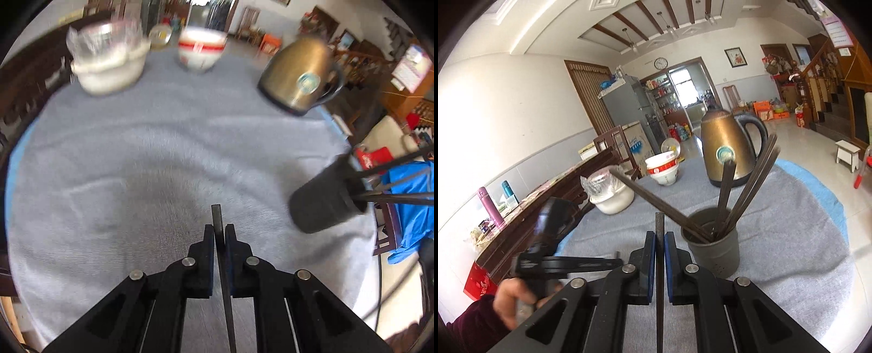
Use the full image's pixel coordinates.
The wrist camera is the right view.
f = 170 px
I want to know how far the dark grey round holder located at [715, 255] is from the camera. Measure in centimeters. 20.1 centimeters.
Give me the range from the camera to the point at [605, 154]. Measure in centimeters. 97.6 centimeters.
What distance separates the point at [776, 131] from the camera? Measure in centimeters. 229.9 centimeters.
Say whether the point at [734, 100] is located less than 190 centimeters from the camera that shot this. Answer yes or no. No.
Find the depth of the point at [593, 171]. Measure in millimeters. 865 millimeters.
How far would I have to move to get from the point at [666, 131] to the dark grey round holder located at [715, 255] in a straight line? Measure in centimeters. 390.8 centimeters.
